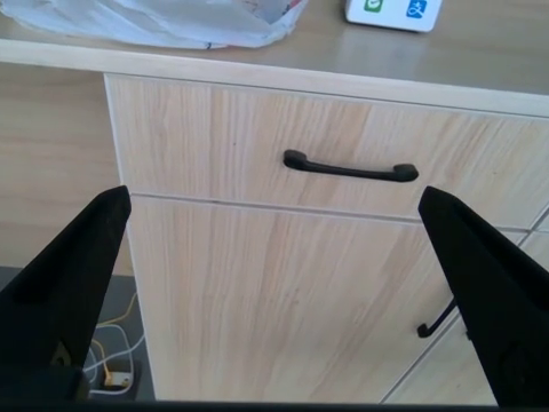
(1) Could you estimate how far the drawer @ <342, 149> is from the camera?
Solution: 35.9 centimetres
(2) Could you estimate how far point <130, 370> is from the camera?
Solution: 103.4 centimetres
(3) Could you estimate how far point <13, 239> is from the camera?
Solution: 112.0 centimetres
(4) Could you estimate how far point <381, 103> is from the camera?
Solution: 32.9 centimetres
